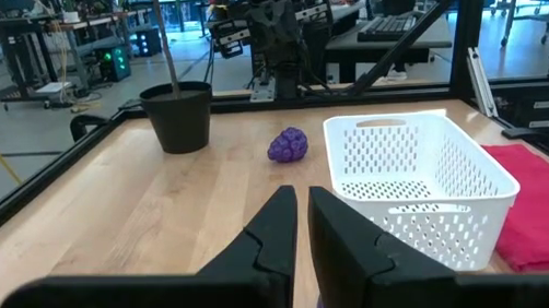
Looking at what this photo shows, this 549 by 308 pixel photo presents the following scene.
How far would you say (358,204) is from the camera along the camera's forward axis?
11.33 inches

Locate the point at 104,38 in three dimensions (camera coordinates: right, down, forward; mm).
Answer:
(-2265, -1537, 4632)

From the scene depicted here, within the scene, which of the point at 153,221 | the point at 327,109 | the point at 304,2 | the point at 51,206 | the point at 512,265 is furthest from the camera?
the point at 327,109

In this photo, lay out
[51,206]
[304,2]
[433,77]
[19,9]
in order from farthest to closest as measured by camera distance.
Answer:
1. [19,9]
2. [433,77]
3. [304,2]
4. [51,206]

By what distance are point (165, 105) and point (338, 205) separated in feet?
1.670

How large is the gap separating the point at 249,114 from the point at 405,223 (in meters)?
0.510

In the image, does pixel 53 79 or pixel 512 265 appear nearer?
pixel 512 265

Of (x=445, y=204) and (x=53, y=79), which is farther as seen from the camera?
(x=53, y=79)

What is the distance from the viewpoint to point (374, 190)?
0.448 m

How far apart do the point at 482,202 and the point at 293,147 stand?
286 mm

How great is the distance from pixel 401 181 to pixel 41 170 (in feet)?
1.767

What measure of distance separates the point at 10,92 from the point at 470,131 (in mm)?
5200

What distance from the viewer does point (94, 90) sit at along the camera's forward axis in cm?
426.4

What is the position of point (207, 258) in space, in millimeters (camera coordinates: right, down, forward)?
(-69, 107, 367)

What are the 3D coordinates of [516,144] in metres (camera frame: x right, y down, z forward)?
(0.346, -0.013, 0.503)

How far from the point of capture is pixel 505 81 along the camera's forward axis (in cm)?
76.1

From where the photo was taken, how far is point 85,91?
4.123 metres

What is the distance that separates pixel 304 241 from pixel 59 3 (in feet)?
14.959

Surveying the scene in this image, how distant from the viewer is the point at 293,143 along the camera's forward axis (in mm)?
531

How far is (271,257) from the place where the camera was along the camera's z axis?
2.55 inches

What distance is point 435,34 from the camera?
3.279ft

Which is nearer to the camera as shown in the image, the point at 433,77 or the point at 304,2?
the point at 304,2

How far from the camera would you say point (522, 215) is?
36.3 centimetres
